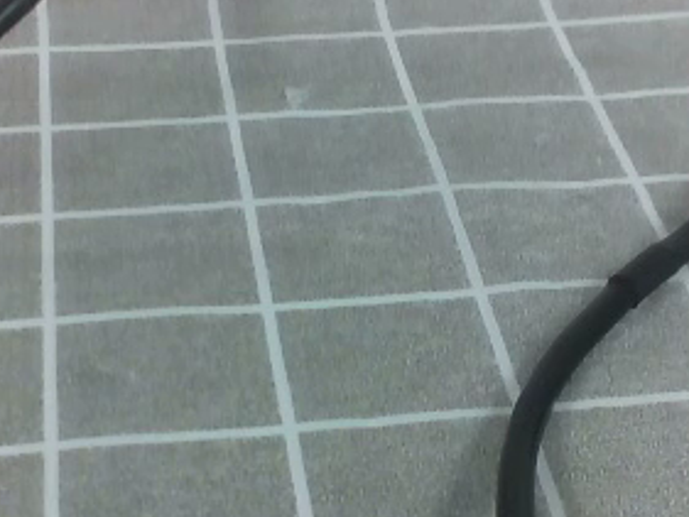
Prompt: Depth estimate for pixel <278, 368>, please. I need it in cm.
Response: Looks like 31.3 centimeters.

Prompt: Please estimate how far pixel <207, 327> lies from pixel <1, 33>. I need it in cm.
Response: It's about 12.3 centimeters.

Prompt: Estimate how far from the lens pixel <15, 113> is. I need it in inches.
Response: 15.4 inches.

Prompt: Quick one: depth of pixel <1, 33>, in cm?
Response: That's 40.1 centimeters.

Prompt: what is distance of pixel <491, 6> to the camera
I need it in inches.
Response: The camera is 16.9 inches from pixel <491, 6>.

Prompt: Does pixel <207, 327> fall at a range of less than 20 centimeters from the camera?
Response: No.

